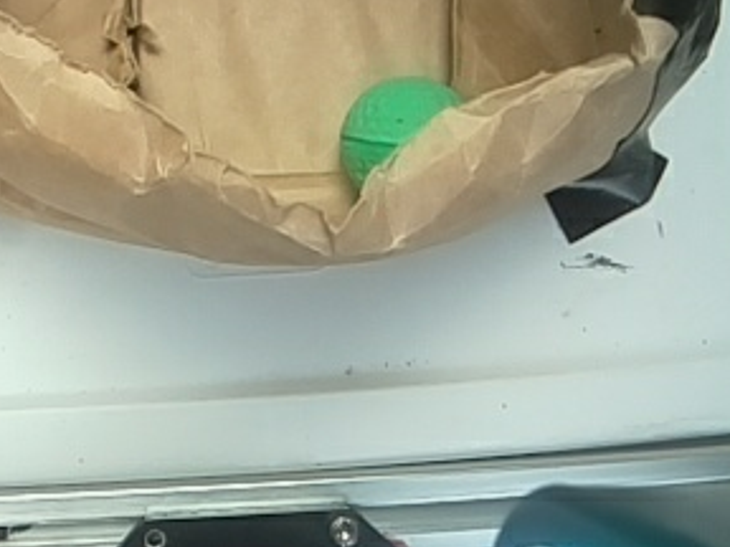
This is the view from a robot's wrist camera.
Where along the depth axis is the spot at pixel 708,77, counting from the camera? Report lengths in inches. 12.6in
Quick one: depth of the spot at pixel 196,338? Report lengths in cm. 27.3cm
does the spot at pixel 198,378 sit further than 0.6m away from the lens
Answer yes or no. no
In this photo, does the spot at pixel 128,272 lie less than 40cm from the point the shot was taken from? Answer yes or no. yes
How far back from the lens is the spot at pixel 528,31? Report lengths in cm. 29.8cm
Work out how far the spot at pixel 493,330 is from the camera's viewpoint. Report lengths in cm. 29.6cm
